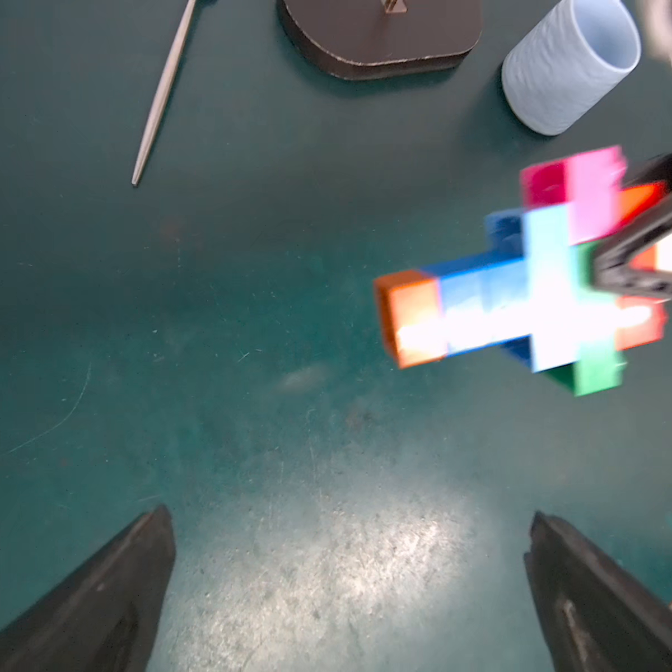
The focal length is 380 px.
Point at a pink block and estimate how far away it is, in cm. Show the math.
Position in the image: (594, 169)
Edge pixels: (567, 197), (619, 193)
Span in pixels = sqrt((619 - 567)^2 + (197 - 193)^2) = 52 px
Physical span ≈ 2.0 cm
Distance = focal length * physical span / span in pixels = 380 * 2.0 / 52 = 14.6 cm
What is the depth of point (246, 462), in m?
0.255
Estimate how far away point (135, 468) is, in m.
0.233
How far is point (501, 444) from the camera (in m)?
0.325
